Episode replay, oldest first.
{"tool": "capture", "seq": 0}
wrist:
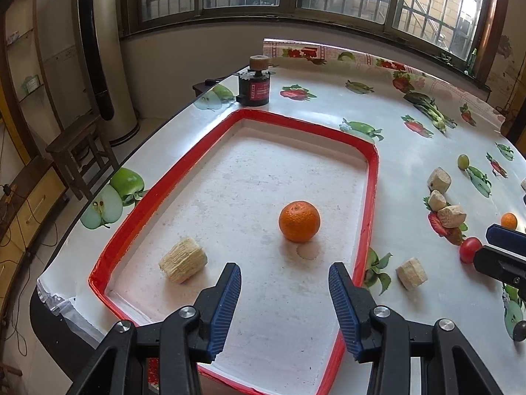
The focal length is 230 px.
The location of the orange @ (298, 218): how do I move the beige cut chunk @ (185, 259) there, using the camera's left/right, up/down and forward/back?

Right by 88 millimetres, up by 32 millimetres and forward by 30 millimetres

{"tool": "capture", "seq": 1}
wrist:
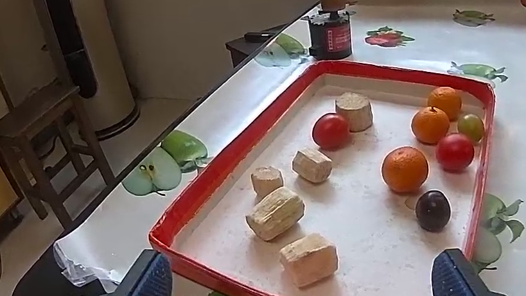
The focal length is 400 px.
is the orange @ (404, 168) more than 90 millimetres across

Nope

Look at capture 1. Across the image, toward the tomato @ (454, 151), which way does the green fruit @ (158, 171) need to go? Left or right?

Right

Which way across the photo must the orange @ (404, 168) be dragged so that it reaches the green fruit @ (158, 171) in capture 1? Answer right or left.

Left

